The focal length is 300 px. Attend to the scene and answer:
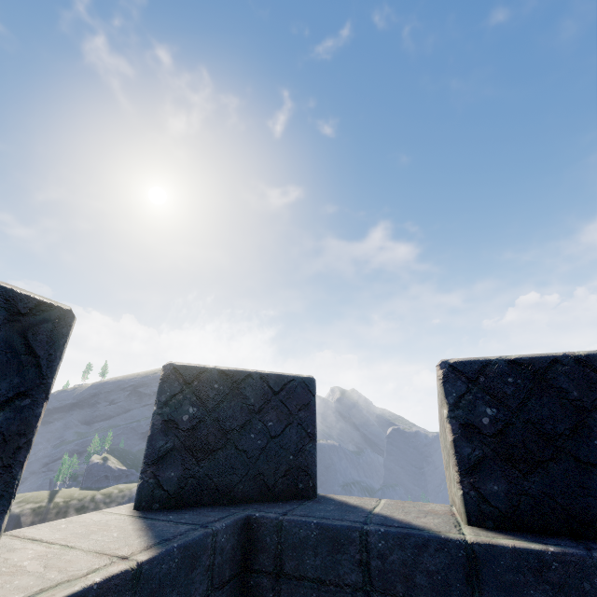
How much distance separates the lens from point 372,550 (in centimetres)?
164

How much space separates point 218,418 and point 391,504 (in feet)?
4.86

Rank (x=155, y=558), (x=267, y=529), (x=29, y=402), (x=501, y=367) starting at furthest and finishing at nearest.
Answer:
(x=501, y=367) → (x=267, y=529) → (x=155, y=558) → (x=29, y=402)

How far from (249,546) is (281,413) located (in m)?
0.91

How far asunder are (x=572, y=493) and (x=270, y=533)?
174 centimetres

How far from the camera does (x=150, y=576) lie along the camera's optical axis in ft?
4.01

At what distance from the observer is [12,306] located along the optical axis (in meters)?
1.14

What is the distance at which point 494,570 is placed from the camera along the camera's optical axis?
56.9 inches

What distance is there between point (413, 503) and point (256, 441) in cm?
131

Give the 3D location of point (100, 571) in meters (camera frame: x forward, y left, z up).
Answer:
(1.11, 0.74, -1.01)

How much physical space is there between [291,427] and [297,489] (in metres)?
0.46

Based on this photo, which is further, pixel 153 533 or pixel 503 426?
pixel 503 426

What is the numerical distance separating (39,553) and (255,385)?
1.53m

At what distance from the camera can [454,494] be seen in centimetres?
209

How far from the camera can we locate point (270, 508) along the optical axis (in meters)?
2.07

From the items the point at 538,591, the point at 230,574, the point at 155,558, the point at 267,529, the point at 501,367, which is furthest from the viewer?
the point at 501,367

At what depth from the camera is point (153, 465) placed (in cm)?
207

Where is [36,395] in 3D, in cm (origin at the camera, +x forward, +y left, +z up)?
(117, 103, -38)

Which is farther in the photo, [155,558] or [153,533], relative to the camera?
[153,533]

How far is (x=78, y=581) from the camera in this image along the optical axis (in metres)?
1.03

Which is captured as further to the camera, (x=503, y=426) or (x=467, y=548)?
(x=503, y=426)

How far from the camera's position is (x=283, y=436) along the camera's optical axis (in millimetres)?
2508

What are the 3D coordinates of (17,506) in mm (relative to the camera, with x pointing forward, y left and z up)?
(79625, 75022, -55613)
